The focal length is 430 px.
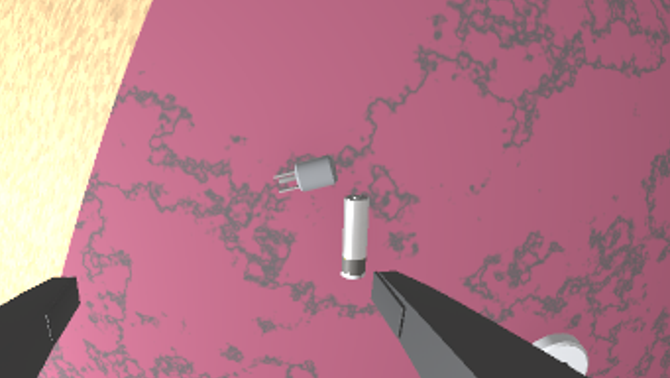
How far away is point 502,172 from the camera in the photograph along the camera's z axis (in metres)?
0.36

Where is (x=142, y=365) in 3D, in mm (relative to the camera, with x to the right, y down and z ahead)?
(-207, 208, 427)

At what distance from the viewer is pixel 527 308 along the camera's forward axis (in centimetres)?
39.1

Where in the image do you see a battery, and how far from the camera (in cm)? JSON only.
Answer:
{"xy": [354, 235], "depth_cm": 35.8}

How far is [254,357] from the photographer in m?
0.41

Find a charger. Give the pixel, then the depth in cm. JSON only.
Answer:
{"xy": [311, 174], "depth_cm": 34.2}

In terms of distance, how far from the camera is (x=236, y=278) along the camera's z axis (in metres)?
0.39

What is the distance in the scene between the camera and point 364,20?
33.8 centimetres

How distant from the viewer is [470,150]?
0.36m

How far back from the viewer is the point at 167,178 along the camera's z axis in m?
0.38

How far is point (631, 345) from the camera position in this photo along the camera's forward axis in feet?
1.31
